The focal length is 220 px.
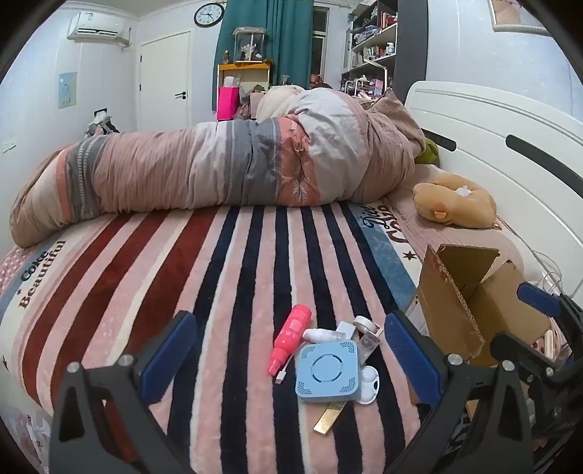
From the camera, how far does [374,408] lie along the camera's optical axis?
0.751 ft

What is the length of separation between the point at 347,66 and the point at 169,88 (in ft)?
7.541

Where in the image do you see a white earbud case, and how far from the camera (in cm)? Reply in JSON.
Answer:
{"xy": [368, 384], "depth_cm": 25.3}

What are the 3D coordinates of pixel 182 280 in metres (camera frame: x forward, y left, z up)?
(0.395, 0.211, -0.065)

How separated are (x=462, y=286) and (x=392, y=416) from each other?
0.226m

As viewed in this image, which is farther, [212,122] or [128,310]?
[212,122]

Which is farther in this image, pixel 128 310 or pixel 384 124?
pixel 384 124

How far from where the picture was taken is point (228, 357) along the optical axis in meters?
0.285

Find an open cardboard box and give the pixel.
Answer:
(470,306)

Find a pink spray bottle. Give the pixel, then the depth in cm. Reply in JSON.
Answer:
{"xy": [290, 334], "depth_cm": 30.2}

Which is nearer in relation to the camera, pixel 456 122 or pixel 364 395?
pixel 364 395

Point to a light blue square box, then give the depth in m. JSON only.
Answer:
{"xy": [325, 370], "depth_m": 0.247}

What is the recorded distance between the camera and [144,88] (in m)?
2.012

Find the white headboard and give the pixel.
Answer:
(510, 145)

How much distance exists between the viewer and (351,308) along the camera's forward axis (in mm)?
377

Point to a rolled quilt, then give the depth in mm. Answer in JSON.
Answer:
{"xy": [218, 168], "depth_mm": 535}

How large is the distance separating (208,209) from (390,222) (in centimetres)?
55.0

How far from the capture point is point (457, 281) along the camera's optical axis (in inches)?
10.70

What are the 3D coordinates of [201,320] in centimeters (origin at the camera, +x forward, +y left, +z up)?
(33.1, 14.6, -11.9)

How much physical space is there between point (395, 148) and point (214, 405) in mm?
727

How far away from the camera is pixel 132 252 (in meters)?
0.437

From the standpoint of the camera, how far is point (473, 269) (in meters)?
0.258

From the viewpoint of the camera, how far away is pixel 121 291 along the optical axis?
342 mm
